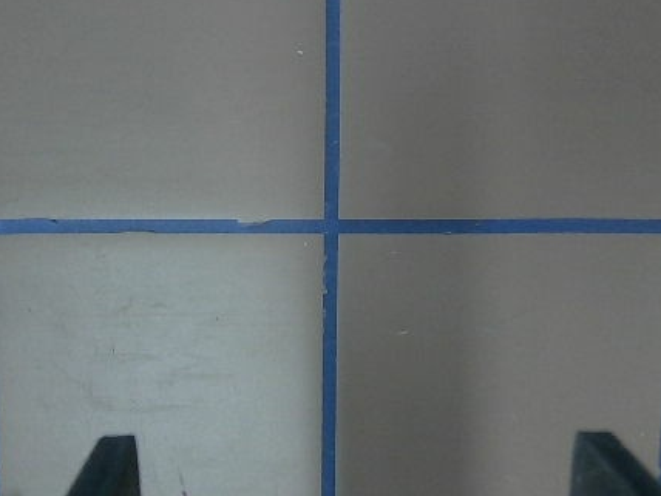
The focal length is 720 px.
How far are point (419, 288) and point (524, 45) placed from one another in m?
0.175

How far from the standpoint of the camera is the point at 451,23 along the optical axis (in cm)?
48.3

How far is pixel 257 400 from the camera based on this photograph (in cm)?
49.9

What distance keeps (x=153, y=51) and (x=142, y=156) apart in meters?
0.069

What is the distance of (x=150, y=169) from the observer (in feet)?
1.583

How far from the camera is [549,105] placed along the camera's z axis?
0.491 meters

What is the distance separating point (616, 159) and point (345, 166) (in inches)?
7.21

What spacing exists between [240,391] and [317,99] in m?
0.206

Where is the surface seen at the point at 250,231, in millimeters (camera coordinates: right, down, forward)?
(-54, -11, 489)

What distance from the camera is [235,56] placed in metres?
0.479

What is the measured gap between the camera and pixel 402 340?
0.500m

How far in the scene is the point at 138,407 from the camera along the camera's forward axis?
1.628 ft

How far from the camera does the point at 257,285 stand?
492mm

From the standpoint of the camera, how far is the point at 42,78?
47.4 centimetres

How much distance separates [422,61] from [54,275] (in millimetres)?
286

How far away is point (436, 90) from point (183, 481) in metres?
0.321

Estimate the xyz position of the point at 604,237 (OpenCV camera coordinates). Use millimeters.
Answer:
(187, -7, 500)

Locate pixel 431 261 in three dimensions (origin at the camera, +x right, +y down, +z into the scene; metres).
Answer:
(0.069, 0.010, 0.496)
